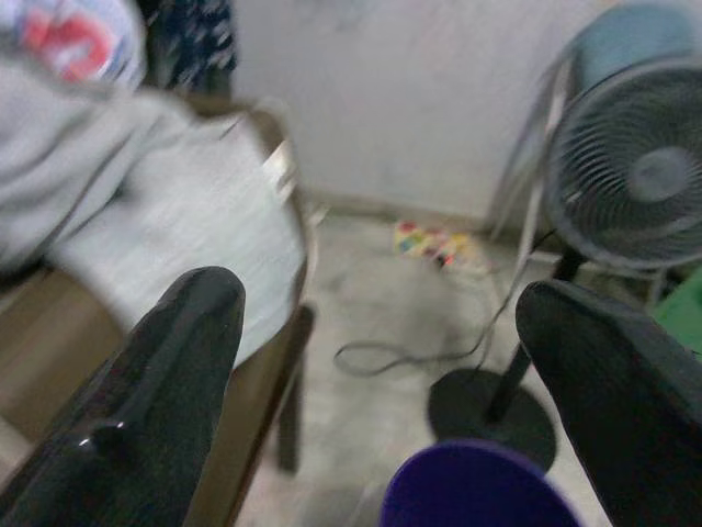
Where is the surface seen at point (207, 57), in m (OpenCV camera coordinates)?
(-0.378, -0.526, 1.142)

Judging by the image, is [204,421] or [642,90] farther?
[642,90]

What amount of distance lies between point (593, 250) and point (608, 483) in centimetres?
61.3

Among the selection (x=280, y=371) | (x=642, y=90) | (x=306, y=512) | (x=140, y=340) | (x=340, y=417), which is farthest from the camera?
(x=340, y=417)

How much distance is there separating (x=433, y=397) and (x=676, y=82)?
2.536 feet

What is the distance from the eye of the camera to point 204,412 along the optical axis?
0.080 meters

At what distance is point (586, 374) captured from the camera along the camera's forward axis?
0.257 ft

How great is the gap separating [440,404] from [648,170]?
2.230 ft

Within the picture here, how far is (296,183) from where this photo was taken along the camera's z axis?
0.490 m

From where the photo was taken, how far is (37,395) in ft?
0.601

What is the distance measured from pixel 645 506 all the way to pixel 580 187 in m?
0.599

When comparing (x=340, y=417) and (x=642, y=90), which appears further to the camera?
(x=340, y=417)

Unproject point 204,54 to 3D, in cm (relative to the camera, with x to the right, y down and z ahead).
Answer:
(-38.1, -52.8, 112.8)

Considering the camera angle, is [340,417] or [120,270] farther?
[340,417]

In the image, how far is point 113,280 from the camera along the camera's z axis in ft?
0.731

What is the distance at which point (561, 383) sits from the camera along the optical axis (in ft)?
0.287

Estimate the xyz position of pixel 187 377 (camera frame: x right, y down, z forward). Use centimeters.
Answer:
(-2.6, 1.8, 7.0)

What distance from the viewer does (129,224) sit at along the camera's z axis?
0.246m

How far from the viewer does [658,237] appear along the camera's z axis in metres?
0.581

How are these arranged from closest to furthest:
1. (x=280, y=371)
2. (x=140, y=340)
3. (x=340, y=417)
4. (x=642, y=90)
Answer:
(x=140, y=340)
(x=280, y=371)
(x=642, y=90)
(x=340, y=417)

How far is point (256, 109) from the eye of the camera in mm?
452

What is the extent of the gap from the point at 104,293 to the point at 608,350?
0.719 feet

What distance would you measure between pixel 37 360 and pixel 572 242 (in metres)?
0.616
